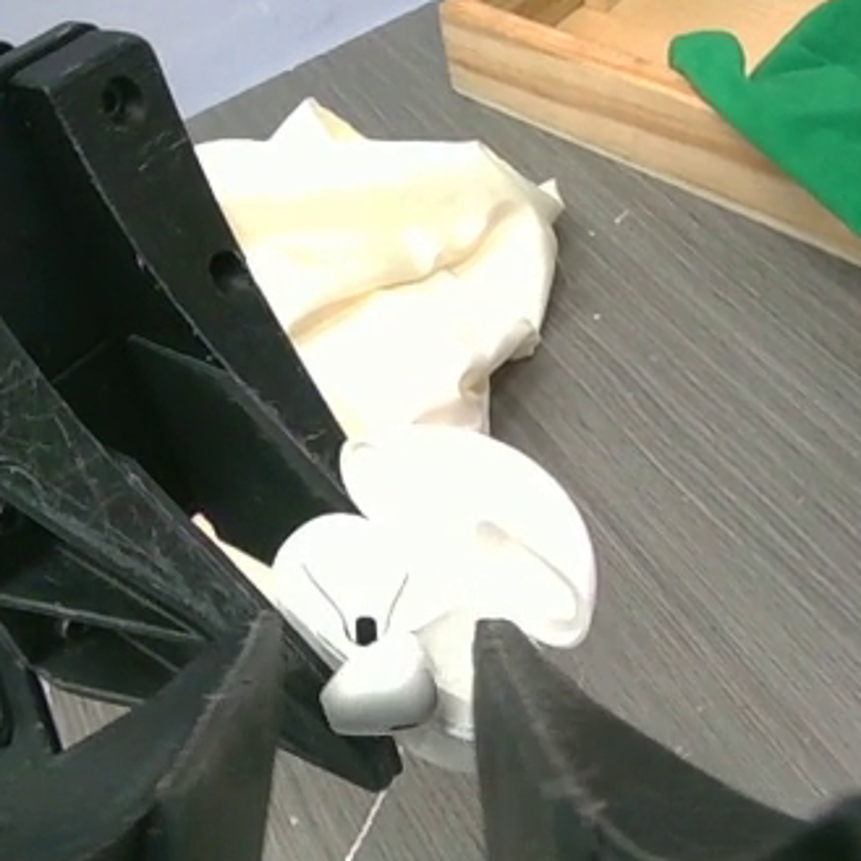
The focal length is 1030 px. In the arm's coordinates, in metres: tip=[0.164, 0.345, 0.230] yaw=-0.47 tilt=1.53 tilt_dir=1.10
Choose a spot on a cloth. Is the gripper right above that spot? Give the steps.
Cloth: at (399, 257)
Where the gripper would land: (378, 651)
Gap right in the picture ≈ -0.020 m (measured parallel to the ground, though from here the point appears right of the landing spot)
Gap up in the picture ≈ 0.276 m
Picture right, in the arm's axes = (cos(yaw), sin(yaw)) = (cos(-0.47), sin(-0.47)) = (0.892, -0.453)
Picture up, in the arm's axes = (-sin(yaw), cos(yaw)) = (0.453, 0.892)
Move = gap right · picture right + gap up · picture up = -0.020 · (0.892, -0.453) + 0.276 · (0.453, 0.892) = (0.107, 0.255) m
New position = tip + move = (0.164, 0.345) + (0.107, 0.255) = (0.271, 0.600) m
Length of the move = √(0.107² + 0.255²) = 0.277 m
Lined up (within 0.02 m)? 0.277 ≥ 0.02, so no
